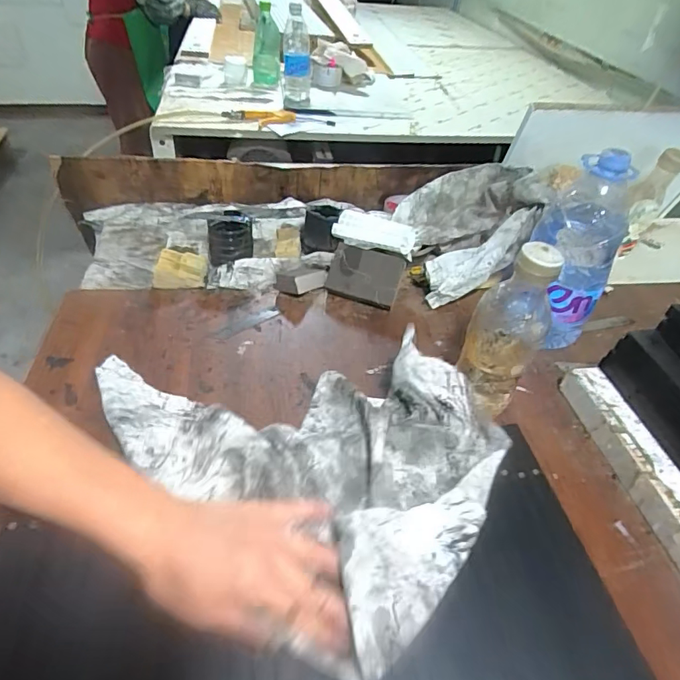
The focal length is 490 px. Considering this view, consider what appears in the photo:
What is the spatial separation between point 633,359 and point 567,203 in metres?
0.194

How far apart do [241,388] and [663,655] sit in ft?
1.511

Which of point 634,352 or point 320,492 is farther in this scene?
point 634,352

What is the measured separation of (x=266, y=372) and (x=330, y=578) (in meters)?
0.278

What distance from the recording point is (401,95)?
4.630 feet

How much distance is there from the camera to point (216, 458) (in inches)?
16.84

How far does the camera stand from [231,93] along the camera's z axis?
1328 millimetres

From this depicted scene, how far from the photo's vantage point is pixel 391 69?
1572 mm

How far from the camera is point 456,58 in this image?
1746 mm

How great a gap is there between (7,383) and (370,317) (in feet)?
1.469

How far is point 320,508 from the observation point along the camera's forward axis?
412 millimetres

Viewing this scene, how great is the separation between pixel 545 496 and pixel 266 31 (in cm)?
142.1

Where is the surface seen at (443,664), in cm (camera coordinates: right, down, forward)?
(7.2, 22.7, 35.1)

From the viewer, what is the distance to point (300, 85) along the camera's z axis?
1.308 meters

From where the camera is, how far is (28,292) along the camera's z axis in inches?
81.54

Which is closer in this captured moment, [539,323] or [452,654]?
[452,654]

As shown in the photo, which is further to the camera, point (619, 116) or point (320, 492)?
point (619, 116)

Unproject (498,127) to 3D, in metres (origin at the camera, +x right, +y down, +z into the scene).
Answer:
(0.425, -0.569, 1.298)

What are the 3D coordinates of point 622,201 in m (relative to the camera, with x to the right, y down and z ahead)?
(0.314, -0.154, 0.539)

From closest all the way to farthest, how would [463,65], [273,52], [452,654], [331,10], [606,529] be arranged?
[452,654] < [606,529] < [273,52] < [463,65] < [331,10]

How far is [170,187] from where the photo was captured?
84.0 cm

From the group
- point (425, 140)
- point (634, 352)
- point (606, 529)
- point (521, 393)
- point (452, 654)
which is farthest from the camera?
point (425, 140)

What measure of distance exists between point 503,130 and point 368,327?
0.920 metres
